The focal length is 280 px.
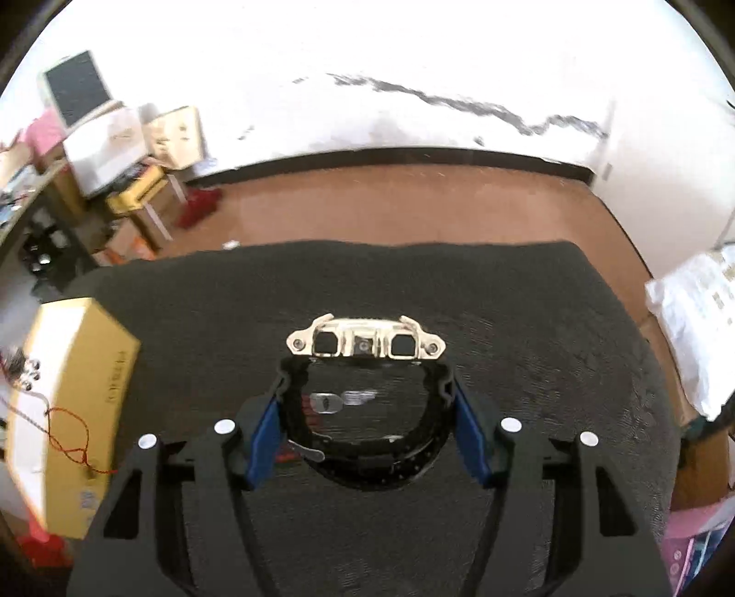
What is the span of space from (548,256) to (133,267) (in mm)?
723

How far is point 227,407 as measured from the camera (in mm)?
248

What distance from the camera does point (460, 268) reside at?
32.9 centimetres

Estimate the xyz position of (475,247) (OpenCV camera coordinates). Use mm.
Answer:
(140, -71, 353)

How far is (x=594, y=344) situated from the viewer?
248 millimetres

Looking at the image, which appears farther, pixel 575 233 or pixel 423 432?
pixel 575 233

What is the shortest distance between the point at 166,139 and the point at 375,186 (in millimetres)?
1160

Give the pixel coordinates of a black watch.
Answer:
(368, 436)

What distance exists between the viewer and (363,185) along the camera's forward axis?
126.0cm

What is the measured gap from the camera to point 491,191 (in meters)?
1.174

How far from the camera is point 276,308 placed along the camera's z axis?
0.316m

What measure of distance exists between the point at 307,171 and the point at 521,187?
1128mm

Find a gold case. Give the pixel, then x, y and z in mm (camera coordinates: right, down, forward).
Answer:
[366,342], at (-1, 14, 93)

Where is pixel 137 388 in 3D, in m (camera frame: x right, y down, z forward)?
(-0.301, 0.113, 0.260)

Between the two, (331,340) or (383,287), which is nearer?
(331,340)

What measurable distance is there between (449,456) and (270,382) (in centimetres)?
18.3

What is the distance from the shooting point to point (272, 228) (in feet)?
3.714

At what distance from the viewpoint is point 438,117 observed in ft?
3.693

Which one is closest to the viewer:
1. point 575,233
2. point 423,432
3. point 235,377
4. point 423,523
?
point 423,432
